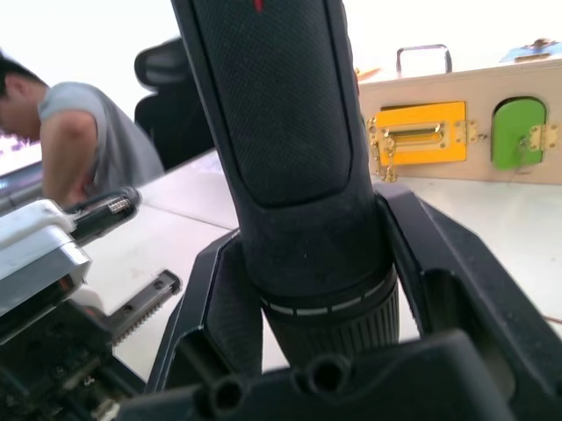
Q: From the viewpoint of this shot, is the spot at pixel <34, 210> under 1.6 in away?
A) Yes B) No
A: B
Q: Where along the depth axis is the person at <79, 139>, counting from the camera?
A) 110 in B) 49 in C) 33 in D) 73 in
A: C
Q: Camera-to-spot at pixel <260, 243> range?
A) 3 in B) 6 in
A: A
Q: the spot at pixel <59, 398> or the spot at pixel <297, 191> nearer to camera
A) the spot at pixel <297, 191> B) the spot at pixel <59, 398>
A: A
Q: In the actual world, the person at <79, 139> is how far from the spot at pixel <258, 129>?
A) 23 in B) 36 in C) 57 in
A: B
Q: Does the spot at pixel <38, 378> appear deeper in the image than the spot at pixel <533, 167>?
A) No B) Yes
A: A
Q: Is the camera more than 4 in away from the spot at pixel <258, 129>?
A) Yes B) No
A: B
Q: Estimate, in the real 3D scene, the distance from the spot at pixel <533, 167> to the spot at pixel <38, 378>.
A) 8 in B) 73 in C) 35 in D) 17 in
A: D
